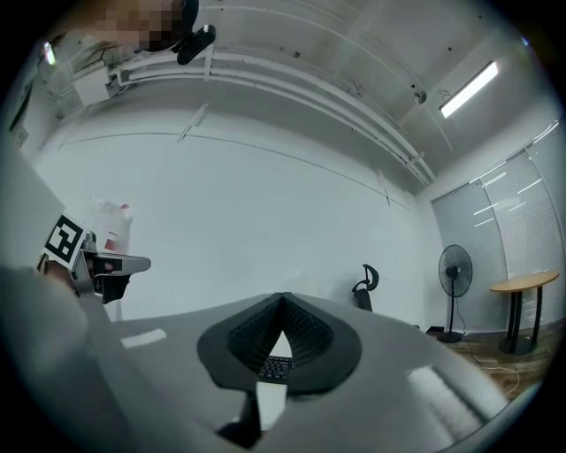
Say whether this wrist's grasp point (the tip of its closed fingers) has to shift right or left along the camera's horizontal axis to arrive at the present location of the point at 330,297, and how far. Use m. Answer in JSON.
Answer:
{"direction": "right", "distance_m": 0.354}

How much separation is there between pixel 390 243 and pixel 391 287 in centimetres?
50.7

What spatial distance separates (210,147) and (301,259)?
1196mm

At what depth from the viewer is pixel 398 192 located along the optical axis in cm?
194.0

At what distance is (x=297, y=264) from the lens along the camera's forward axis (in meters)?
0.90

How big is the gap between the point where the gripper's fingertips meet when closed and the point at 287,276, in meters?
0.80

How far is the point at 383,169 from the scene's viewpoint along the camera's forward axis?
2.03 meters

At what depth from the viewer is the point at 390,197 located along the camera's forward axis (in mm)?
1708

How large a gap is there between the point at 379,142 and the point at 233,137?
1.90 meters

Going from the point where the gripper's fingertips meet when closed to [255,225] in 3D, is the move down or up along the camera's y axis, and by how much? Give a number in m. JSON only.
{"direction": "up", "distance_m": 0.057}

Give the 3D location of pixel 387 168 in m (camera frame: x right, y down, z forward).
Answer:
(2.068, -1.135, 2.138)

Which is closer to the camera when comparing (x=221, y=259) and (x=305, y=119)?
(x=221, y=259)

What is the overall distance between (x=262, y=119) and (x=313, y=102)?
64.0cm

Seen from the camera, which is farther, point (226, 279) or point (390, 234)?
point (390, 234)

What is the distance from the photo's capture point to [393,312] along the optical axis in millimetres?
1047

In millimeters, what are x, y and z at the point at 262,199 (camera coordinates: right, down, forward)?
(-158, -195, 976)

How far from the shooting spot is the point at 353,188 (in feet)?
4.61

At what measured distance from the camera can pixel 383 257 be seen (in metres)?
1.23

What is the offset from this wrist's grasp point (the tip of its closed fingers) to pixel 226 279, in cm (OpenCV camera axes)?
(-32.8, 26.3, 61.9)

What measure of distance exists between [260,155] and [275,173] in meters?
0.24

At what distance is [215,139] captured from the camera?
102.6cm

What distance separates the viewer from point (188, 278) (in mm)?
654

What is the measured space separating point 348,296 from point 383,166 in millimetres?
2459

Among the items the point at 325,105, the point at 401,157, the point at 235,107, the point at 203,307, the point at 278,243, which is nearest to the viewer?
the point at 203,307

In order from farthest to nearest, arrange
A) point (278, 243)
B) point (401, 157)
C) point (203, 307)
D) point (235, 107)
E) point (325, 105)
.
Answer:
point (401, 157), point (235, 107), point (325, 105), point (278, 243), point (203, 307)

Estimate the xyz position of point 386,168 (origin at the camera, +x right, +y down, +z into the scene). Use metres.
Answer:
(1.978, -1.104, 2.094)
